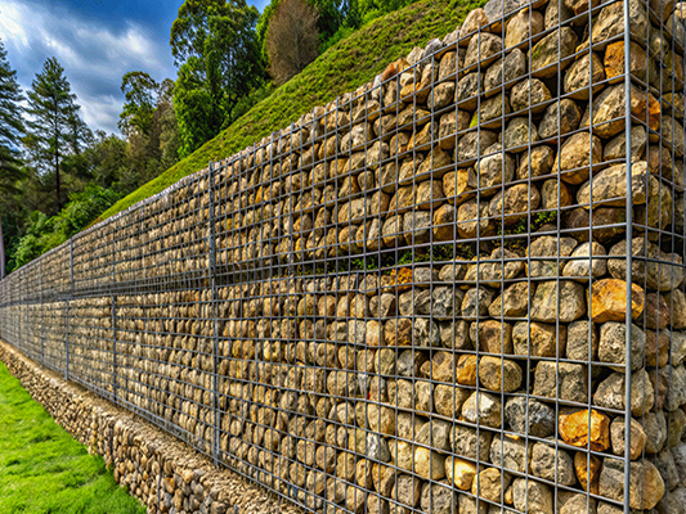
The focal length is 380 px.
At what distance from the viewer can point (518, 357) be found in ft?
5.12

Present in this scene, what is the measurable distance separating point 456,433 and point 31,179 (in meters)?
39.7

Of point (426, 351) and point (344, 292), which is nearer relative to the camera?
point (426, 351)

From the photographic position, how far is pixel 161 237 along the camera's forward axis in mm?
4489

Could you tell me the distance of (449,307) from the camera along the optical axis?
179 centimetres

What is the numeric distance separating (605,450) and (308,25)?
26.7 meters

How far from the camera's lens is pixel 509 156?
166 cm

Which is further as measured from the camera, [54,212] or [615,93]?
[54,212]

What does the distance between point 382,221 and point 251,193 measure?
1.47m

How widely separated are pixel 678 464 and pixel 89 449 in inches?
261

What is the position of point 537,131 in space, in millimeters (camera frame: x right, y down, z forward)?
(791, -512, 1588)

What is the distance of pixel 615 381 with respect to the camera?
136 cm

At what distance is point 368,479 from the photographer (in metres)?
2.10

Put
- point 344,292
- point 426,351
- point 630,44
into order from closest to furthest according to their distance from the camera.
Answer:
point 630,44 → point 426,351 → point 344,292

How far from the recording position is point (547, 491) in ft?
4.91

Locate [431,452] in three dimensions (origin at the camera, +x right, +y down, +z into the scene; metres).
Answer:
(0.42, 0.93, 1.82)

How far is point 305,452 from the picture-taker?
2510 millimetres

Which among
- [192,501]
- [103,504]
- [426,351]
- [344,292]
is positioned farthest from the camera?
[103,504]

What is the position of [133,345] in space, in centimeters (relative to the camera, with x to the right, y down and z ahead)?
(-281, 118, 502)

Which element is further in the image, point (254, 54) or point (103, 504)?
point (254, 54)

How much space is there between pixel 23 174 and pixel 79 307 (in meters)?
27.2

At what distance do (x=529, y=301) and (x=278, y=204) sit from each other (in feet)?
6.29

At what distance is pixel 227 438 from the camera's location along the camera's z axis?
3.31 m
